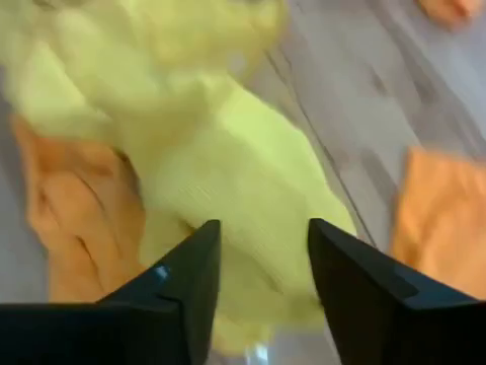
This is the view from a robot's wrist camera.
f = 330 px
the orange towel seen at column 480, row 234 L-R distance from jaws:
207 mm right.
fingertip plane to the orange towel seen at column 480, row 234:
168 mm.
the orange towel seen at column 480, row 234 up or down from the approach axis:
Down.
